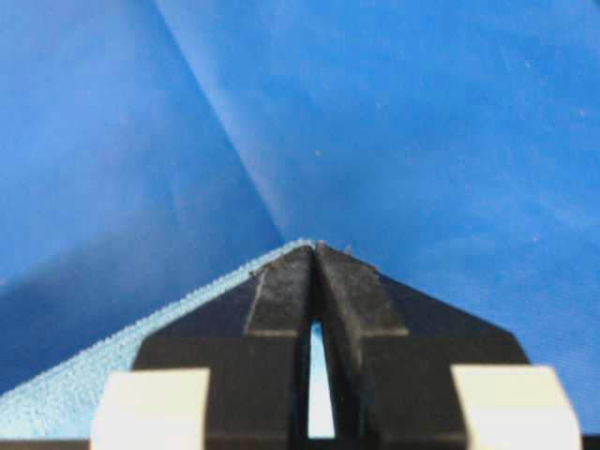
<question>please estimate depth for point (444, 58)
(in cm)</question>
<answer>26.0 cm</answer>
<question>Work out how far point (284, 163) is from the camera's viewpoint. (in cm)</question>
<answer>24.9 cm</answer>
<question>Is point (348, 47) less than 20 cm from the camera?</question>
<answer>nope</answer>
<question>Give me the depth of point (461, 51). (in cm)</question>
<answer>26.1 cm</answer>
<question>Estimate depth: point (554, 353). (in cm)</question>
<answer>23.5 cm</answer>
